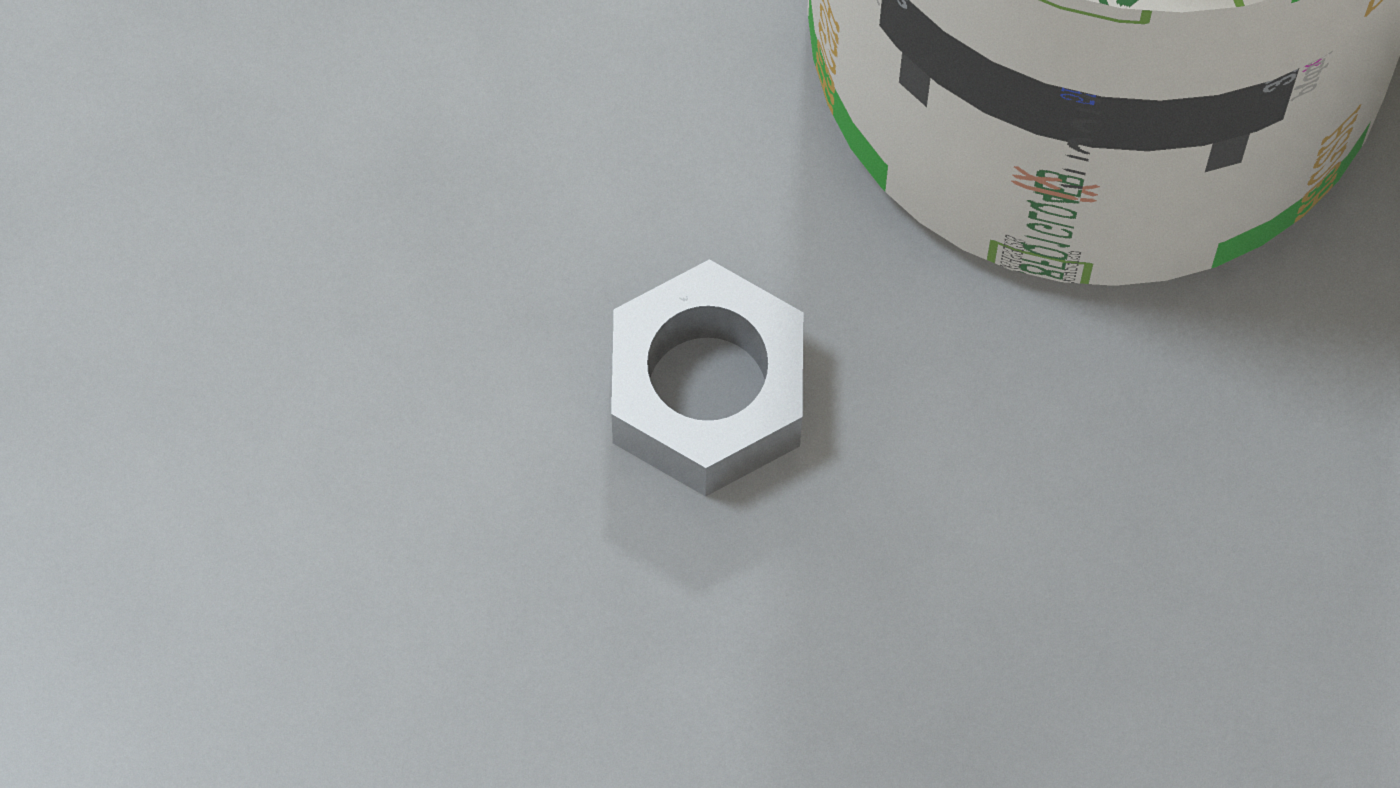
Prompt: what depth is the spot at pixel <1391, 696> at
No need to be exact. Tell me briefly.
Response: Its depth is about 27 inches.

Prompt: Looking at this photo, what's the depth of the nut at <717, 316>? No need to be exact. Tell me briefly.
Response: About 27 inches.

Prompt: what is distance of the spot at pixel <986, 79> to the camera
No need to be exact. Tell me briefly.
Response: 25 inches from the camera.

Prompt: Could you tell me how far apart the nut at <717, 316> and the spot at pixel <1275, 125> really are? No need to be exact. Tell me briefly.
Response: It's about 3 inches.

